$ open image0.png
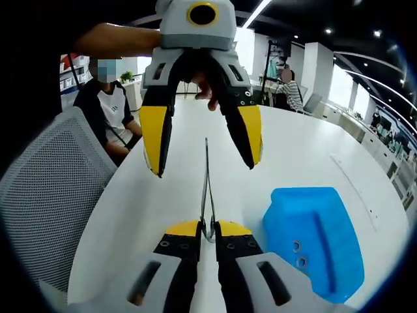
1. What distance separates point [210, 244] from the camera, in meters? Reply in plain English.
I'd say 0.142 m.
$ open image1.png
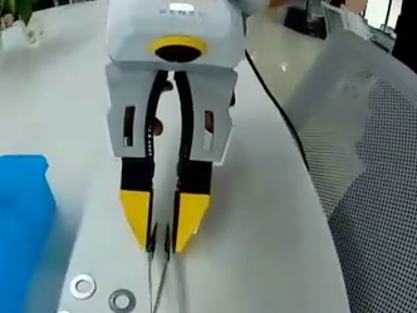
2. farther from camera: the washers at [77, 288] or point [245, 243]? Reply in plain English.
Probably point [245, 243].
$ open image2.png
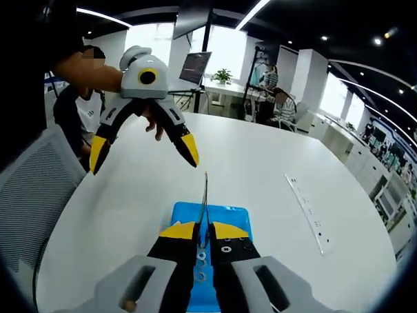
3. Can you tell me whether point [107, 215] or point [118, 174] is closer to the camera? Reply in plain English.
Point [107, 215] is nearer.
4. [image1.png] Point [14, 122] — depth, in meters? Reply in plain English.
Around 0.305 m.
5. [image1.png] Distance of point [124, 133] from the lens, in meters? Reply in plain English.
I'd estimate 0.167 m.
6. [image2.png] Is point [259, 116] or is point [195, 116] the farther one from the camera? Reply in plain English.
Point [259, 116] is further away.
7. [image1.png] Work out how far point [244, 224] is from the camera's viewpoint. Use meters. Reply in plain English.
Point [244, 224] sits about 0.223 m away.
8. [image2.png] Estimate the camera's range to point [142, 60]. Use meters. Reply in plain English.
Roughly 0.155 m.
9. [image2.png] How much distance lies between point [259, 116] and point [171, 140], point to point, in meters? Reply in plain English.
The distance is about 2.350 m.
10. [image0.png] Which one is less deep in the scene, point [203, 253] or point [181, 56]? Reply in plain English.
Point [181, 56], I think.
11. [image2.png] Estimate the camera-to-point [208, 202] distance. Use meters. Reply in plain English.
0.298 m from the camera.
